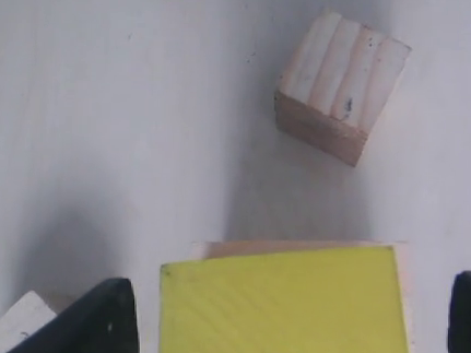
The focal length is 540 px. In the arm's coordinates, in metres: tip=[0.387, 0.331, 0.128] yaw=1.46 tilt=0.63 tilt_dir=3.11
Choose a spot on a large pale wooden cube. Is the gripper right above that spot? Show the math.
Large pale wooden cube: pixel (338, 82)
Spot straight below the gripper: (295, 314)
Error right in the image ≈ 0.017 m
Error up in the image ≈ 0.106 m
Image right, in the arm's axes = (cos(yaw), sin(yaw)) = (cos(1.46), sin(1.46)) = (0.111, 0.994)
Image up, in the arm's axes = (-sin(yaw), cos(yaw)) = (-0.994, 0.111)
Move = error right * image right + error up * image up = 0.017 * (0.111, 0.994) + 0.106 * (-0.994, 0.111) = (-0.103, 0.029) m
Target = tip + move = (0.387, 0.331) + (-0.103, 0.029) = (0.284, 0.360) m
Length of the move = sqrt((-0.103)^2 + 0.029^2) = 0.107 m
Lined up (within 0.02 m)? 0.107 >= 0.02, so no
